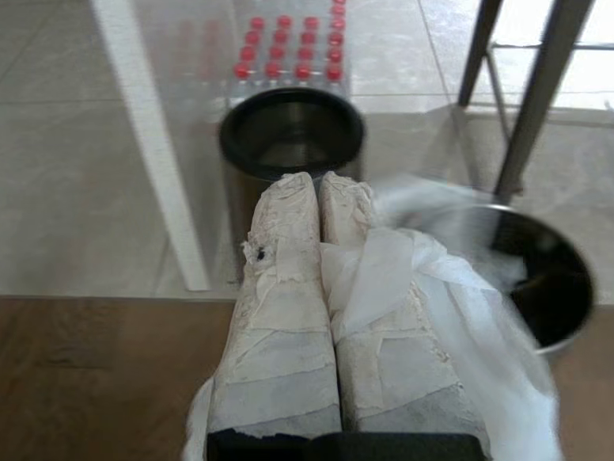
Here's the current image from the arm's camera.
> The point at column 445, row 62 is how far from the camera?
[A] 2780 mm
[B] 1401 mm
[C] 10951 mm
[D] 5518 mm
B
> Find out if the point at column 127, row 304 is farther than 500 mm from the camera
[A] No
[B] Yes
B
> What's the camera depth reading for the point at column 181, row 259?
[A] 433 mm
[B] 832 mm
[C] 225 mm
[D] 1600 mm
B
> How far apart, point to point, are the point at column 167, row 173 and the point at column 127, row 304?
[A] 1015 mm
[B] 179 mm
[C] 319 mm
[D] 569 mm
C
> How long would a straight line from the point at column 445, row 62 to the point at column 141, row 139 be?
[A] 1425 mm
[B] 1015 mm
B
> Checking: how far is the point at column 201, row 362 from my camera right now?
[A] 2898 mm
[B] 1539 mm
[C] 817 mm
C
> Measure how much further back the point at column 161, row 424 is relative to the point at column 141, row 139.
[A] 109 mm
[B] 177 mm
A
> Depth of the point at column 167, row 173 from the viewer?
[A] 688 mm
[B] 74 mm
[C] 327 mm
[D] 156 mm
A
